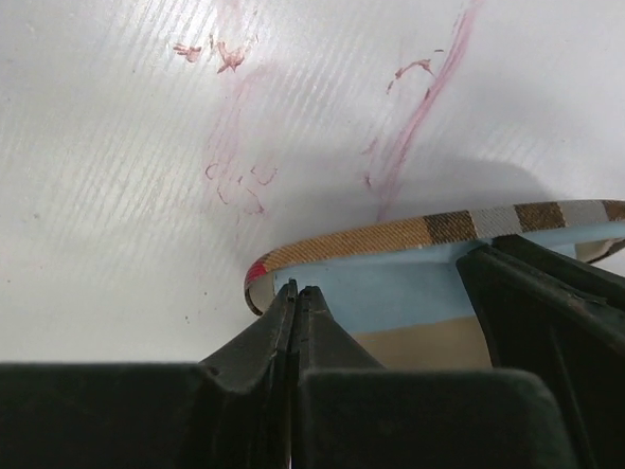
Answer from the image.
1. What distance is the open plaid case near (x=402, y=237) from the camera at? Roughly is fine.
141 mm
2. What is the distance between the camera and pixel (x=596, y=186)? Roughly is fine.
194 mm
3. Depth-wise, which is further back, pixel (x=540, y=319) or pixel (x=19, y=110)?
pixel (x=19, y=110)
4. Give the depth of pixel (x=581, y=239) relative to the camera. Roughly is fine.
156 mm
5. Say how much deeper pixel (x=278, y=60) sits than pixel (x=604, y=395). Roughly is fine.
54 mm
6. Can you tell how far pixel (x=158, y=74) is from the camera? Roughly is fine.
160 mm
